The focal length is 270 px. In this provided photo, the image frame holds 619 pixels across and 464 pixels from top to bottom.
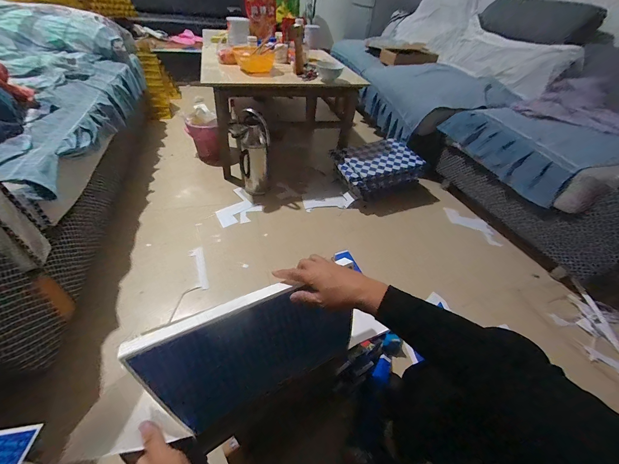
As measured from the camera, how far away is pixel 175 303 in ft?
3.160

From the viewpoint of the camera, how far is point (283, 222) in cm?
135.1

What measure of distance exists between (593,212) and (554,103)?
0.943 metres

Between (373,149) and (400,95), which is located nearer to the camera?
(373,149)

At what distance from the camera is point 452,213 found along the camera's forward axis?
1.516m

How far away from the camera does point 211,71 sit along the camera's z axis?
1.402 meters

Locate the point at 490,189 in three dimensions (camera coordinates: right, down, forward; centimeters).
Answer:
(92.5, -21.8, 136.5)

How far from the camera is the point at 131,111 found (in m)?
1.425

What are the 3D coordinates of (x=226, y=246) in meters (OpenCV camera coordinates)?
(-0.363, 0.062, 1.170)

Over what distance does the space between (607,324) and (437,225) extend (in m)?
0.712

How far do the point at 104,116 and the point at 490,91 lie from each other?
192.6 cm

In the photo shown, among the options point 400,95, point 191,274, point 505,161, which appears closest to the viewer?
point 191,274

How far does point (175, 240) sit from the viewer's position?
1.180 metres

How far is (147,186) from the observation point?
143.1 cm

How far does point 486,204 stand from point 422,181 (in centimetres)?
35.7

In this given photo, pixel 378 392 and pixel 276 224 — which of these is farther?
pixel 276 224

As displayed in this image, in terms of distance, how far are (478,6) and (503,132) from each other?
1.534 m

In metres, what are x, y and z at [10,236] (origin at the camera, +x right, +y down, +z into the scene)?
(-0.675, 0.010, 0.604)

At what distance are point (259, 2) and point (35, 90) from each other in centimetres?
132.5

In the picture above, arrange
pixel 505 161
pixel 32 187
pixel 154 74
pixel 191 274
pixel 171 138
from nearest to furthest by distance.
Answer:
pixel 32 187
pixel 191 274
pixel 505 161
pixel 171 138
pixel 154 74

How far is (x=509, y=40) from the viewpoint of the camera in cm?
173.0

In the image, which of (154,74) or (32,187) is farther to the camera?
(154,74)

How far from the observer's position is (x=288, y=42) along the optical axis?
1.468 m
